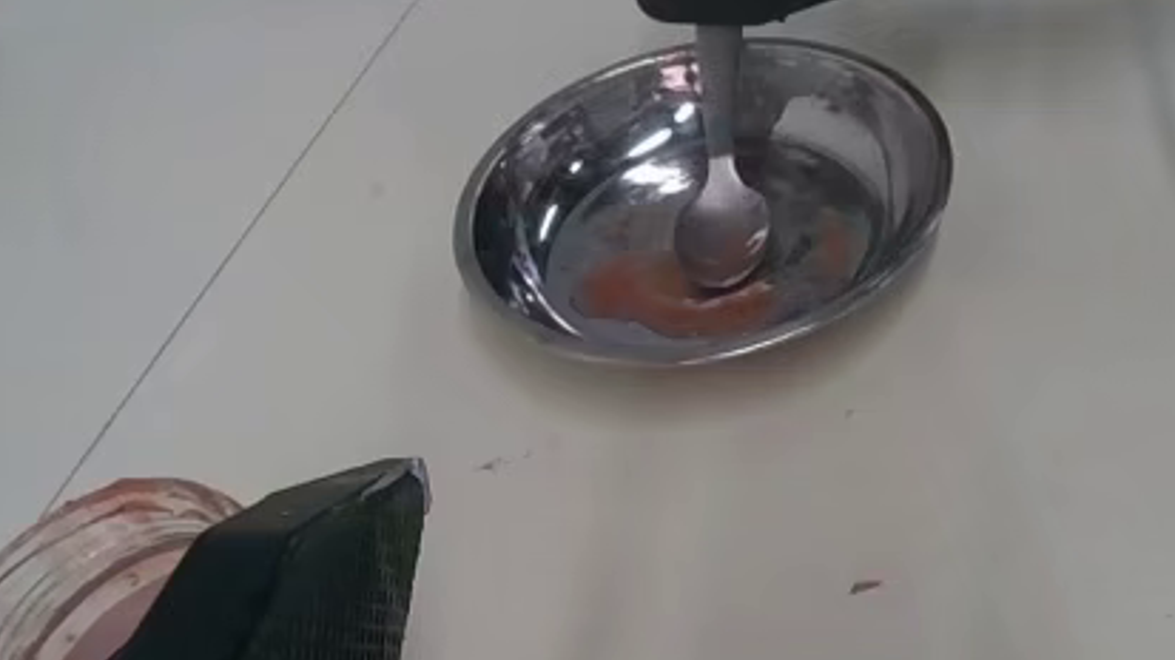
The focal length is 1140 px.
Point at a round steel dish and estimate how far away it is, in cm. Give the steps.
Pixel: (564, 223)
Opposite edges: (460, 263), (949, 141)
Apparent span = sqrt((949 - 460)^2 + (263 - 141)^2) = 504 px
Physical span ≈ 13.8 cm
Depth = focal length * physical span / apparent span = 1140 * 13.8 / 504 = 31.2 cm
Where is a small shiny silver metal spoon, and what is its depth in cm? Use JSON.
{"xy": [724, 229], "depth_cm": 32.7}
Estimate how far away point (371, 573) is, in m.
0.089
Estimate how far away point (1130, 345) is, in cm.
28.3
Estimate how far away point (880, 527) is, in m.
0.260
